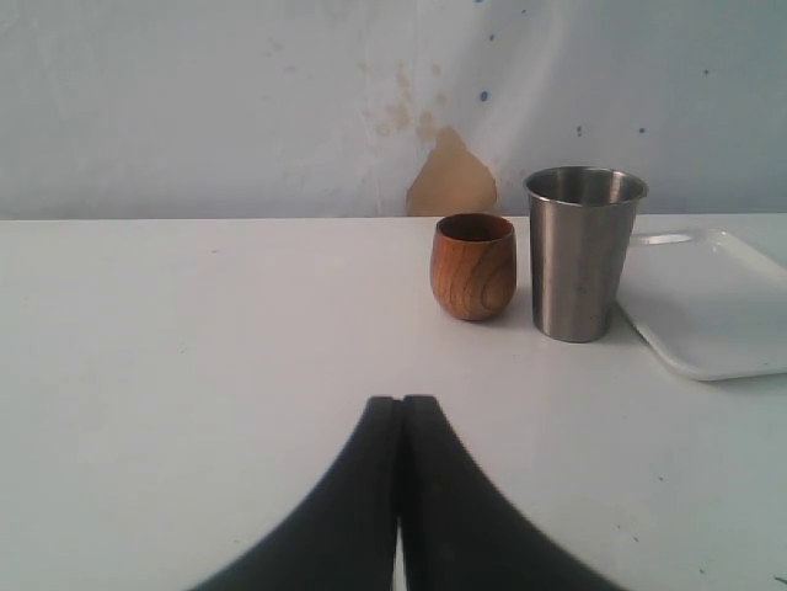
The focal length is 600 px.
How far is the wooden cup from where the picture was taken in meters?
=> about 0.469 m
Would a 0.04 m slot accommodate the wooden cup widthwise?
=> nope
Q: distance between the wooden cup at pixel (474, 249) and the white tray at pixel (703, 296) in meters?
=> about 0.218 m
